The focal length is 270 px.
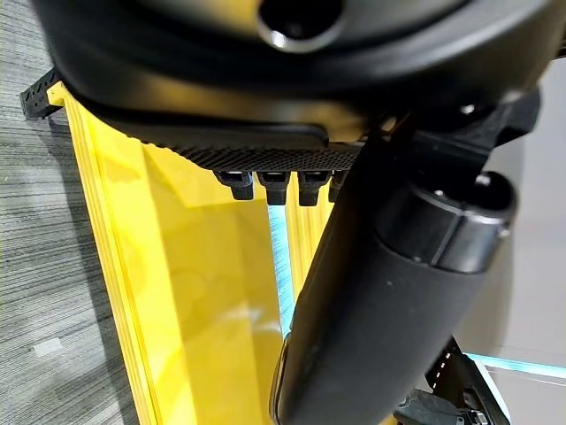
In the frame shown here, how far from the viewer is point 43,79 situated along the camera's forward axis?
1.405 feet

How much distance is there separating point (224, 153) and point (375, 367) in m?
0.069

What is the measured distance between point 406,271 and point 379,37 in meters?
0.041

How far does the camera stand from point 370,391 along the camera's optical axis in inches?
2.86

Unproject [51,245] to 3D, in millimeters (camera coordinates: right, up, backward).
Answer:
(-475, -45, -516)

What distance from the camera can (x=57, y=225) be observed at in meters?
0.524

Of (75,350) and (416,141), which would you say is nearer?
(416,141)

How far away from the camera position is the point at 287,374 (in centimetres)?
8.7

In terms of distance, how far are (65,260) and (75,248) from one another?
1.15 inches

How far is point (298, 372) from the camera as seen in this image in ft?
0.257

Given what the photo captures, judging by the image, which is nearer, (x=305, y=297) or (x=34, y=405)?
(x=305, y=297)

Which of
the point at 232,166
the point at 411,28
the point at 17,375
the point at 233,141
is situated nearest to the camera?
the point at 411,28

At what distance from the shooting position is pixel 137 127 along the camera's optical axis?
0.057 m

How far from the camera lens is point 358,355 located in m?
0.067

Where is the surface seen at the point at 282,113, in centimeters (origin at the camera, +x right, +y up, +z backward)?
(-0.3, 2.1, -5.2)

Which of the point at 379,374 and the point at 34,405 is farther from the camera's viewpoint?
the point at 34,405

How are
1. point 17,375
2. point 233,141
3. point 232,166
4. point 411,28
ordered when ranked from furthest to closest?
1. point 17,375
2. point 232,166
3. point 233,141
4. point 411,28

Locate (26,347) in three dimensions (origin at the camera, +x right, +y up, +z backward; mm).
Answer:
(-495, -229, -479)

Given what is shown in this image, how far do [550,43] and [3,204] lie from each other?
0.696 meters

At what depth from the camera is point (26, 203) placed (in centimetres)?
48.7

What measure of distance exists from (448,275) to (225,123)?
0.055 m

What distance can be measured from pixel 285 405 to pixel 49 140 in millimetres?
676

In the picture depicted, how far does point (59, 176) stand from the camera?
528 mm
